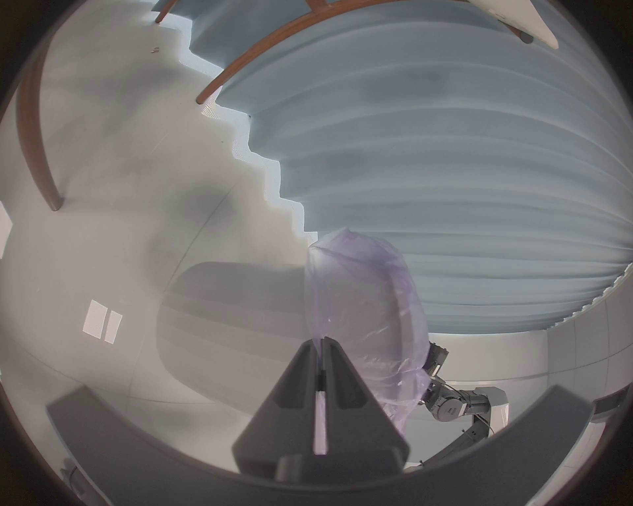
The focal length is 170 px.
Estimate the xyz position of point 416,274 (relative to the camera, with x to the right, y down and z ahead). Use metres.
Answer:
(0.536, 0.111, 0.832)

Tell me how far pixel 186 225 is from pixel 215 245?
9.8cm

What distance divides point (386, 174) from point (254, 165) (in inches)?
17.49

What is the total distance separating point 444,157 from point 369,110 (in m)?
0.258

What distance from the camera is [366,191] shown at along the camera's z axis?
0.543m

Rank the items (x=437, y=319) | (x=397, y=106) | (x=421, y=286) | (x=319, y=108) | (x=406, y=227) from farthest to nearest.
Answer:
(x=437, y=319) → (x=421, y=286) → (x=406, y=227) → (x=319, y=108) → (x=397, y=106)

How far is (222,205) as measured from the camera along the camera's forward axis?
0.440 metres

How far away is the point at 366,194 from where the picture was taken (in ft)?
1.826

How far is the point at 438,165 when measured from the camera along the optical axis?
0.408 metres

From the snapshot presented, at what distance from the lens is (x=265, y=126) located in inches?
17.13

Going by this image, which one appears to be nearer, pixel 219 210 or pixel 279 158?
pixel 219 210

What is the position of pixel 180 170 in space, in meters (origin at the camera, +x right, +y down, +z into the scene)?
(-0.327, -0.200, 0.317)

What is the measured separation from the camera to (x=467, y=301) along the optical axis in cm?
90.3

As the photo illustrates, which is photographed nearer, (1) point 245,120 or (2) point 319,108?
(2) point 319,108

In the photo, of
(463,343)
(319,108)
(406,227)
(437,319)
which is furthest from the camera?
(463,343)

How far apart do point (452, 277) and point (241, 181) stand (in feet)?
3.504

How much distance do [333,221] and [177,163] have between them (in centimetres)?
59.5

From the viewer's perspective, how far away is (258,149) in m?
0.473

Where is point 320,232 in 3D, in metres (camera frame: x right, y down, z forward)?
(0.019, -0.104, 0.834)

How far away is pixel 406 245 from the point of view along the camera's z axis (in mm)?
693

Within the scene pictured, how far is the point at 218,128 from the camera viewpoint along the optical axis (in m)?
0.388

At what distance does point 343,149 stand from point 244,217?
1.211 feet

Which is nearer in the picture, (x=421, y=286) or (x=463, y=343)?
(x=421, y=286)
